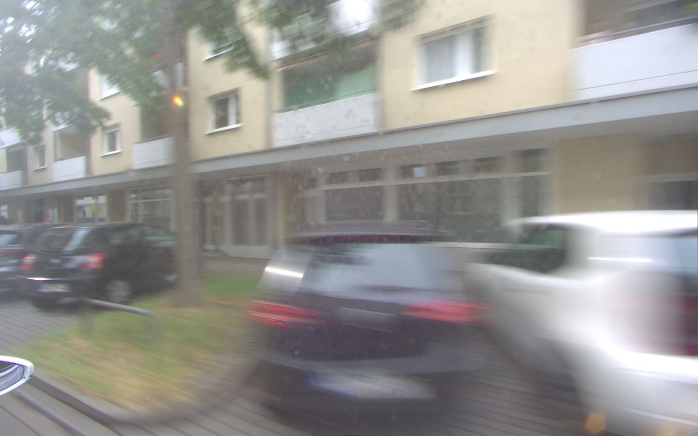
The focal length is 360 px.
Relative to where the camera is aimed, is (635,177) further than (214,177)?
No

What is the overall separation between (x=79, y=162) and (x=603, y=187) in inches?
899

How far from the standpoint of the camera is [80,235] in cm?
708

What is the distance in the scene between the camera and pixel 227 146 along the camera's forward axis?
13454mm

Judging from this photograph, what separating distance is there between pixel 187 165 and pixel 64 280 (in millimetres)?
3105

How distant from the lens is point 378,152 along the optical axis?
8946 mm

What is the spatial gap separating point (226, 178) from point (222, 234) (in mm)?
2756

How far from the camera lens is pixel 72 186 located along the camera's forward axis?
17101 mm

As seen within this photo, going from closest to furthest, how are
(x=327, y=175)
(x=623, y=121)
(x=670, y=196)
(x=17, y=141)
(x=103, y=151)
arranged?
(x=623, y=121) < (x=670, y=196) < (x=327, y=175) < (x=103, y=151) < (x=17, y=141)

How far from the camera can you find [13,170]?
25.4 metres

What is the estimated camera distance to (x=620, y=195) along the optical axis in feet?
24.2

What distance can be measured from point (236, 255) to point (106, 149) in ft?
35.9

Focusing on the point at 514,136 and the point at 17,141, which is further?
the point at 17,141

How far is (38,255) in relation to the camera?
6027 millimetres

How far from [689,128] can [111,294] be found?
36.1 feet

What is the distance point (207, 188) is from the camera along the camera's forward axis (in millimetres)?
16490

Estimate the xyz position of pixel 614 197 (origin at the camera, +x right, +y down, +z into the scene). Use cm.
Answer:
(550, -55, 742)

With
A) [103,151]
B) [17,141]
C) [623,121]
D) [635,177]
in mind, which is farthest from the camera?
[17,141]

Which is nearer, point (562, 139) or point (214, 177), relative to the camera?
point (562, 139)

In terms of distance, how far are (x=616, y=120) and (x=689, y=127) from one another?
193 centimetres

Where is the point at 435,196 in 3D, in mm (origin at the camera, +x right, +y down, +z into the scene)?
(2257, -717, 9342)

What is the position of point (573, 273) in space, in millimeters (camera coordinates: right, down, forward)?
(1613, 340, 2569)

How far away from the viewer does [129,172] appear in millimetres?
14417
